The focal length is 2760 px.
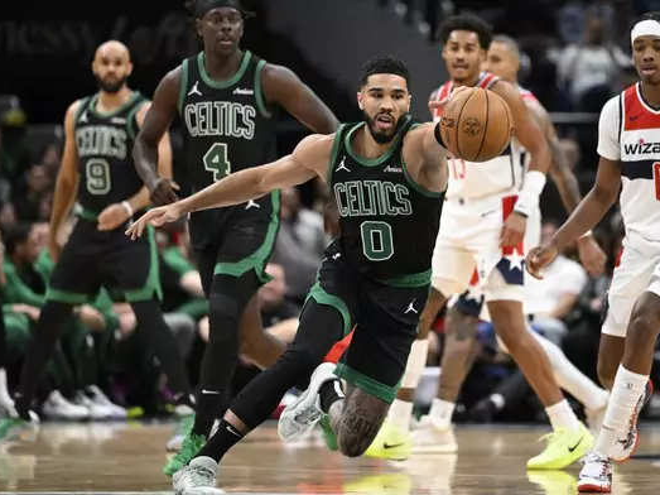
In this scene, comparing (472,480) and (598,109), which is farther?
(598,109)

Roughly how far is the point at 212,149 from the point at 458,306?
3.09m

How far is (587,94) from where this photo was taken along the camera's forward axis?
28.4 meters

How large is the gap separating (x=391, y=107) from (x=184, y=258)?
13097 mm

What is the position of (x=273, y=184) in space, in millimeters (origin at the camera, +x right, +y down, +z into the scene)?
(-235, -258, 11409)

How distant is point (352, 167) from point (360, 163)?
0.12 feet

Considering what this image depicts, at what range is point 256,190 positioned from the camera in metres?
11.4

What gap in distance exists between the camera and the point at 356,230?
37.5ft

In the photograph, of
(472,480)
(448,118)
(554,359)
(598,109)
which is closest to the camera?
(448,118)

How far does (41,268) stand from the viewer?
2341 centimetres

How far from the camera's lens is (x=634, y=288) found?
1248 centimetres

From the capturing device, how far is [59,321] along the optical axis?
16.6 meters

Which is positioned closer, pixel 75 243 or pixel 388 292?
pixel 388 292

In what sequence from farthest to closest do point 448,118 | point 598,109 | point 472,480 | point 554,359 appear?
point 598,109 > point 554,359 > point 472,480 > point 448,118

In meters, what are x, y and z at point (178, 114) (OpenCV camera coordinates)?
(-0.78, -0.69, 14.30)

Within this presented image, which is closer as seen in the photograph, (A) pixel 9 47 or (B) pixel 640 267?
(B) pixel 640 267

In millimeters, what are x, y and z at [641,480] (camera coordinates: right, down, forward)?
(1461, 1091, 12917)

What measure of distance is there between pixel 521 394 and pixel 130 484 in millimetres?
10040

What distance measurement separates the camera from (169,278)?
23.5 m

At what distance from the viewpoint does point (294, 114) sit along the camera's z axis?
1386 centimetres

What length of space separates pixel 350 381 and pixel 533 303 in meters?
4.80

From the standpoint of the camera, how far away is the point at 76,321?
2307cm

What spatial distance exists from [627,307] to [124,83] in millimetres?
5337
